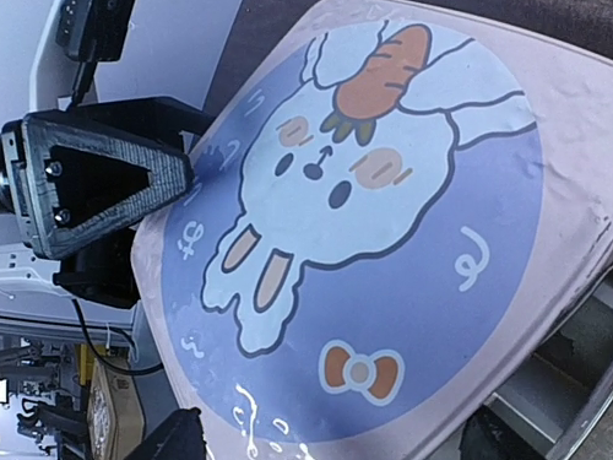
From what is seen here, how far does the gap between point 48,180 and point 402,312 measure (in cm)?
14.9

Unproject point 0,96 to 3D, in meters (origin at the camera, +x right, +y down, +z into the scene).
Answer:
(-0.419, -0.174, 0.440)

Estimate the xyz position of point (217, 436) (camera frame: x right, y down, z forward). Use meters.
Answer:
(-0.030, 0.070, 0.127)

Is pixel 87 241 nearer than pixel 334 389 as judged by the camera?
No

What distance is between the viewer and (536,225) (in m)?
0.09

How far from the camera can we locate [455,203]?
102 mm

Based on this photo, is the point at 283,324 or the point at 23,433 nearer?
the point at 283,324

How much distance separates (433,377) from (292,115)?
110mm

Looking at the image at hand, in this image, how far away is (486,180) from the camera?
0.10m

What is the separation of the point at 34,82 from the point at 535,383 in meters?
0.28

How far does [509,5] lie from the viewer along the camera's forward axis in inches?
7.25

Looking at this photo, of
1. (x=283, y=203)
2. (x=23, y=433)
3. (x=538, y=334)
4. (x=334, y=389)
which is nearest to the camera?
(x=538, y=334)

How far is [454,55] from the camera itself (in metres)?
0.12

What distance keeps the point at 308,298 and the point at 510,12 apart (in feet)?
0.61

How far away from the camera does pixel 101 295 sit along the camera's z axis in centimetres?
37.4

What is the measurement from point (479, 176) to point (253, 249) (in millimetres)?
79

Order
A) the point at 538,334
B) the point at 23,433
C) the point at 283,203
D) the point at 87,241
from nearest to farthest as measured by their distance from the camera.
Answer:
the point at 538,334
the point at 283,203
the point at 87,241
the point at 23,433

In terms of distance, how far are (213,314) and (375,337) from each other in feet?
0.22

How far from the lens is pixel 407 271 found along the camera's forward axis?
0.10 meters

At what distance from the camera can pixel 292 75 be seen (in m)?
0.17

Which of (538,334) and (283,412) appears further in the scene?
(283,412)

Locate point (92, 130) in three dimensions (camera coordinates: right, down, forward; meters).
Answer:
(-0.088, -0.040, 0.152)

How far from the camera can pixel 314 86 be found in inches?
6.17
